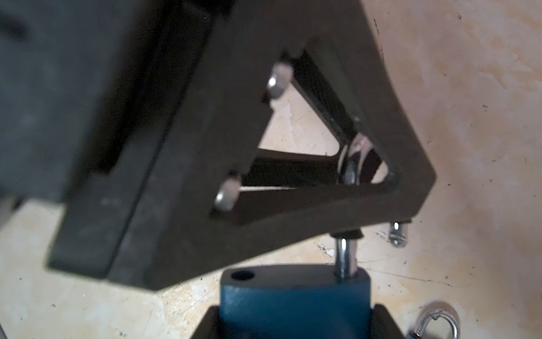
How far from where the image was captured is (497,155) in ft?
0.799

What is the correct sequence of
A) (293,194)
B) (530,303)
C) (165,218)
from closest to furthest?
(165,218) → (293,194) → (530,303)

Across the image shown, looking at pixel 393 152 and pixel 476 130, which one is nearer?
pixel 393 152

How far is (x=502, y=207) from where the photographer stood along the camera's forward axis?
0.241 metres

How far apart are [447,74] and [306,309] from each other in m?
0.244

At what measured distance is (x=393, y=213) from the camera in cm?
8.8

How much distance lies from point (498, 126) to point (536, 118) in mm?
34

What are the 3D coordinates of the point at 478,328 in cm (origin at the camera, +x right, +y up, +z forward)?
(16.2, -11.5, 23.7)

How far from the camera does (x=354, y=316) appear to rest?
0.086m

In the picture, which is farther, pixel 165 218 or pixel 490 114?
pixel 490 114

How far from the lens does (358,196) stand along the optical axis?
0.080 meters

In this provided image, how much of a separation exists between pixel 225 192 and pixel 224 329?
0.049m

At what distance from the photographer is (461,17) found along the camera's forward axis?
0.828 feet

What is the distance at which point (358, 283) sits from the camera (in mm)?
86

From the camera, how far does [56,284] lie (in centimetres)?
26.0

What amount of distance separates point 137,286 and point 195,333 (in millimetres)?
42

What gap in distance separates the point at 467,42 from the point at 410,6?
57 millimetres

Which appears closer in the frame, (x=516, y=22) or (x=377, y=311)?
(x=377, y=311)

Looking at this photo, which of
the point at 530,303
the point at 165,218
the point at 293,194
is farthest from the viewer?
the point at 530,303

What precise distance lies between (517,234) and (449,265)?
60mm

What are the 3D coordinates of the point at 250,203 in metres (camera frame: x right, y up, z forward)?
(-0.004, -0.007, 0.069)

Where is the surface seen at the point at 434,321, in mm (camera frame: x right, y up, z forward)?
(128, -111, 239)

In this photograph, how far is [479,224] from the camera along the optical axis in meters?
0.241
